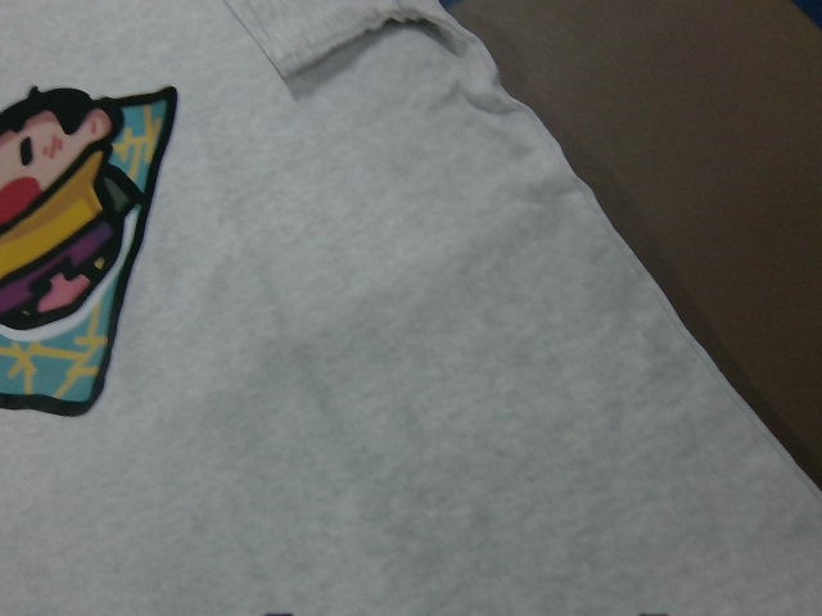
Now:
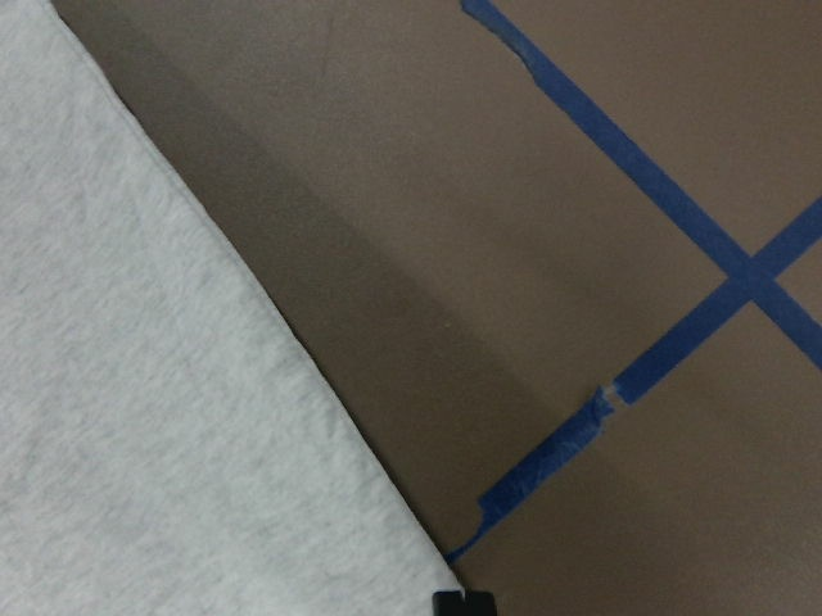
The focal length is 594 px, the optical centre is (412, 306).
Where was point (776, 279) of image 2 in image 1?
out of view
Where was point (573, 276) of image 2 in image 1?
out of view
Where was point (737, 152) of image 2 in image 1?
out of view
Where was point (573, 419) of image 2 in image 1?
out of view
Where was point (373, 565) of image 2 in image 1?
out of view
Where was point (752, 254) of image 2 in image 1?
out of view
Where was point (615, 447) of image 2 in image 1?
out of view
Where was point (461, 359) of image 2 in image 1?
out of view
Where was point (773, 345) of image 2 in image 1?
out of view
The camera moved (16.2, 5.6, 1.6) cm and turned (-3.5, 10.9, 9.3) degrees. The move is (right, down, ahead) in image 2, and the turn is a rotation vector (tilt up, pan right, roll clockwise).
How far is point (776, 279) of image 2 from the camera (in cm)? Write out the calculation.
Match in image 1: out of view, so can't triangulate
Depth by eye ≈ 19.5 cm
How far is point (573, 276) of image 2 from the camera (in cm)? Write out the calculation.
Match in image 1: out of view, so can't triangulate
Depth by eye ≈ 20.3 cm
